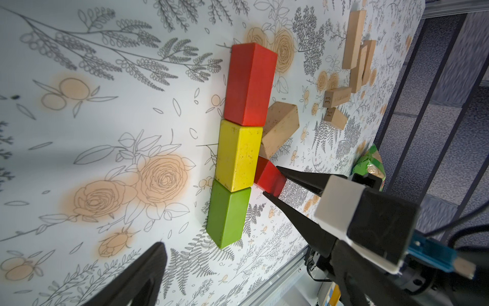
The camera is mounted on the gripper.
Determine the vertical component, in the gripper camera image, of the red block near (253, 61)'s offset from the gripper's pointing line.
(1) down: 9 cm (2) up: 9 cm
=> 2
Determine the vertical component, in the gripper camera image, of the plain wooden block near (281, 126)'s offset from the gripper's pointing line.
(1) up: 3 cm (2) down: 3 cm
=> 1
Determine the vertical component, in the gripper camera image, of the yellow block near (238, 149)'s offset from the gripper's pointing line.
(1) down: 2 cm (2) up: 2 cm
=> 2
How far is the red block near (253, 61) beyond where the jaws currently end, along the gripper axis?
(1) 9 cm (2) 40 cm (3) 18 cm (4) 86 cm
=> 1
What forward distance along the tool axis separates the fingertips from the plain wooden block near (281, 126)?
(1) 32 cm (2) 7 cm (3) 19 cm (4) 11 cm
=> 4
Where's the plain wooden block near (281, 126) relative to the claw, left or right?
(1) left (2) right
=> 2
